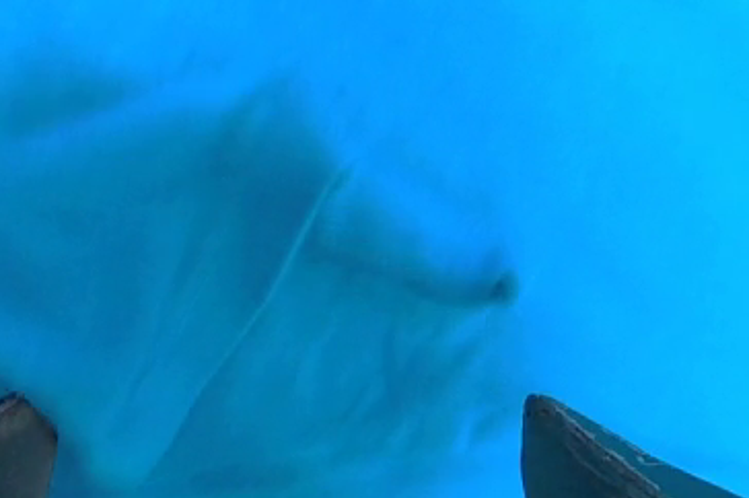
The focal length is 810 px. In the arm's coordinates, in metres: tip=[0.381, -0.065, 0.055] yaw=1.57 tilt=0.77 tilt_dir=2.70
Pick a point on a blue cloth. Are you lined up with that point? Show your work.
Blue cloth: at (276, 145)
Spot straight below the gripper: (225, 356)
Gap right in the image ≈ 0.012 m
Gap up in the image ≈ 0.048 m
Image right, in the arm's axes = (cos(yaw), sin(yaw)) = (cos(1.57), sin(1.57)) = (0.001, 1.000)
Image up, in the arm's axes = (-sin(yaw), cos(yaw)) = (-1.000, 0.001)
Move = gap right × image right + gap up × image up = 0.012 × (0.001, 1.000) + 0.048 × (-1.000, 0.001) = (-0.048, 0.012) m
Goal = tip + move = (0.381, -0.065) + (-0.048, 0.012) = (0.333, -0.053) m
Length of the move = √((-0.048)² + 0.012²) = 0.049 m
Lined up (within 0.02 m)? 0.049 ≥ 0.02, so no
